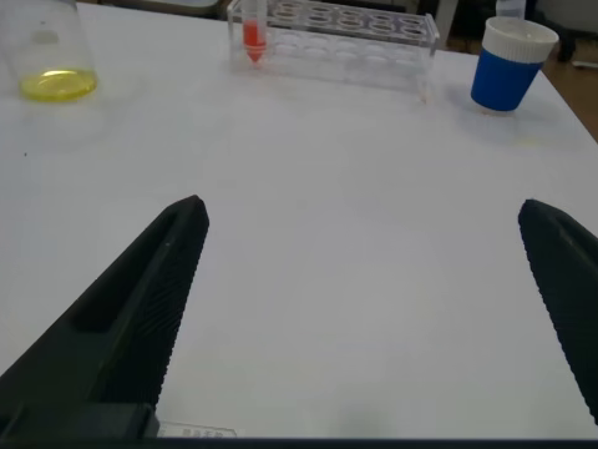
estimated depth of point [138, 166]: 364 millimetres
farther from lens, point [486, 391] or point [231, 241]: Point [231, 241]
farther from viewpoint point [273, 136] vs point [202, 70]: Point [202, 70]
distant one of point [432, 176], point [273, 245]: Point [432, 176]
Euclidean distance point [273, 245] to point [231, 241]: 31 millimetres
